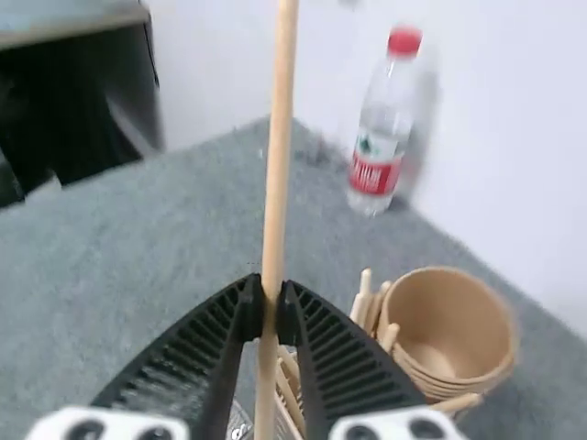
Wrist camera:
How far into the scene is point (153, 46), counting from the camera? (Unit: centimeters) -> About 105.6 centimeters.
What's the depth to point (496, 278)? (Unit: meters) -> Roughly 0.499 meters.
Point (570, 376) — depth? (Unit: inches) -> Approximately 16.1 inches.
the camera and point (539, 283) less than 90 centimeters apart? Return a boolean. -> True
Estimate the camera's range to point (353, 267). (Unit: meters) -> Around 0.511 meters.
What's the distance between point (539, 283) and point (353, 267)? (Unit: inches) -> Looks like 8.0 inches.
